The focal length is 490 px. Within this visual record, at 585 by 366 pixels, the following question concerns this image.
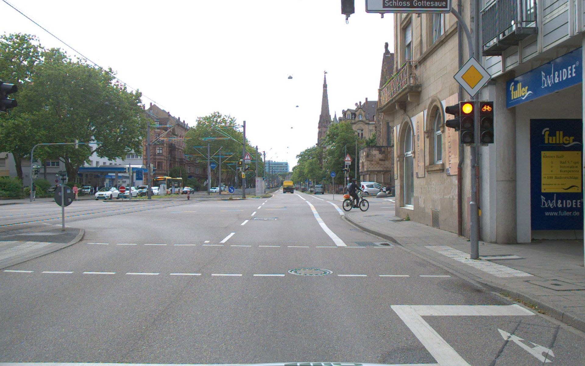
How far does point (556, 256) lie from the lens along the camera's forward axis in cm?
981

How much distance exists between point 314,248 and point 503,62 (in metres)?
6.09

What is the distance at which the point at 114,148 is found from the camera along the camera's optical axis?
74.7 meters

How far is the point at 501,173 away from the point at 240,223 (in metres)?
10.4

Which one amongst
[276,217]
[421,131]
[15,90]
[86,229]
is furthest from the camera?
[276,217]

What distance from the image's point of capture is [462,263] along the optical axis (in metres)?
9.35

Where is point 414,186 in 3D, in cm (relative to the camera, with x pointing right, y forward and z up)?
(445, 1863, -24)

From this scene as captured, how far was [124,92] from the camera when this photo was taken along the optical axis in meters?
74.7

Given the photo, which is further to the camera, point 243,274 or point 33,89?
point 33,89

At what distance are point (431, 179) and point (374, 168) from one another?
56.1 metres

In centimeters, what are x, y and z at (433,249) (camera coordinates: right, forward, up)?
(319, 1150, -155)

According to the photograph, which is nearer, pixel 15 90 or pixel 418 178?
pixel 15 90

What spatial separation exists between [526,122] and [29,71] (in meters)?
77.6

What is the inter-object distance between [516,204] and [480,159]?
1441 mm

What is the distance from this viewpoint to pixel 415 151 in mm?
18529

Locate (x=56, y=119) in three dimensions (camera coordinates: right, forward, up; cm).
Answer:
(-3301, 6735, 785)

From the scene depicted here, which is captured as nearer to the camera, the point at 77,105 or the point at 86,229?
the point at 86,229

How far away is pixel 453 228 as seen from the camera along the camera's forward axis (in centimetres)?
1442

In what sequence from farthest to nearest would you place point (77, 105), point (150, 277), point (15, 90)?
point (77, 105)
point (15, 90)
point (150, 277)

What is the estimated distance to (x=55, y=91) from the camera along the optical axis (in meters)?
65.7

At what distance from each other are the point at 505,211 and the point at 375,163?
6046cm

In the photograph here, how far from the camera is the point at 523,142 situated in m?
12.3

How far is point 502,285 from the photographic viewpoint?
7.18 m
